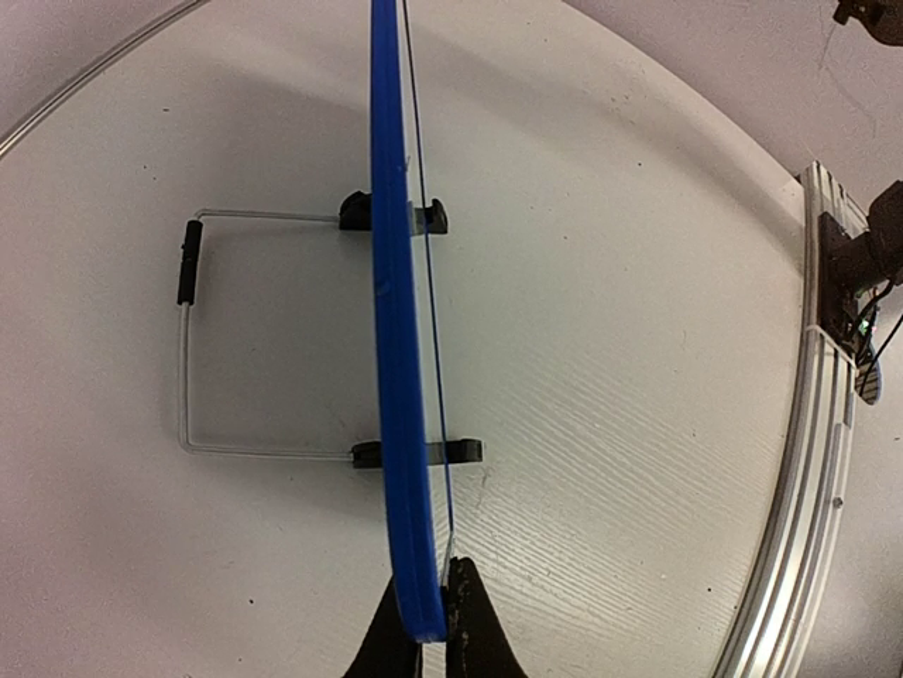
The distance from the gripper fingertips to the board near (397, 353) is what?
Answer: 0.058 m, roughly.
